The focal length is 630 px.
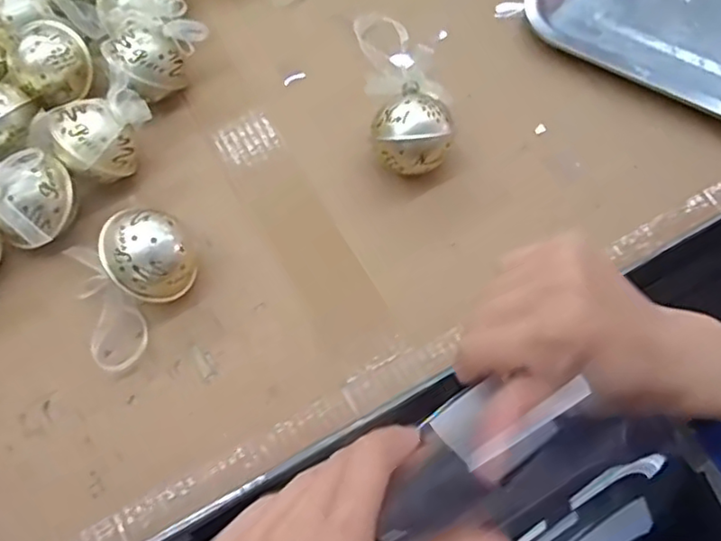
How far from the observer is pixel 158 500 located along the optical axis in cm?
35.2

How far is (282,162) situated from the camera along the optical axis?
44.9 centimetres

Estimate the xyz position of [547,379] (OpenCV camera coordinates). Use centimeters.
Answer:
(7.5, 4.3, 25.1)

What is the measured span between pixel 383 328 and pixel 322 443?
77 millimetres

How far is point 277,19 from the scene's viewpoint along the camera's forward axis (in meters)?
0.504

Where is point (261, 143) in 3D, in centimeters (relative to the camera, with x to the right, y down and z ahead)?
(-7.2, -9.3, 45.8)

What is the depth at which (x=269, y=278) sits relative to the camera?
406mm

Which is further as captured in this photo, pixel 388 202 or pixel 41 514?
pixel 388 202

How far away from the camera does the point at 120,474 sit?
361mm

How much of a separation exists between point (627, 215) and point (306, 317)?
0.727 ft

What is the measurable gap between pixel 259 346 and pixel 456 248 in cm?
14.0

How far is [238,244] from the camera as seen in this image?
0.419m

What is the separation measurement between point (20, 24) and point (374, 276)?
32.6 cm

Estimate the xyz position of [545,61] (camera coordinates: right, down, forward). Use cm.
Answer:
(14.0, -15.8, 47.1)

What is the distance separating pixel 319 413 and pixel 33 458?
0.169m

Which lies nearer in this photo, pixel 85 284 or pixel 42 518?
pixel 42 518

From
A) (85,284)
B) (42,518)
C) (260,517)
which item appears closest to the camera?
(260,517)

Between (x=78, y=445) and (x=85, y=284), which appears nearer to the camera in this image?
(x=78, y=445)

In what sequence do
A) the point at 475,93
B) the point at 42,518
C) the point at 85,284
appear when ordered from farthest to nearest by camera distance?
the point at 475,93, the point at 85,284, the point at 42,518

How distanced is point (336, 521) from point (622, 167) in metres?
0.317

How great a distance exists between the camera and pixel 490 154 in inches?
17.22

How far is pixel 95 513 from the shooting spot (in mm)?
352

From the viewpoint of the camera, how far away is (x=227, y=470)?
358 mm
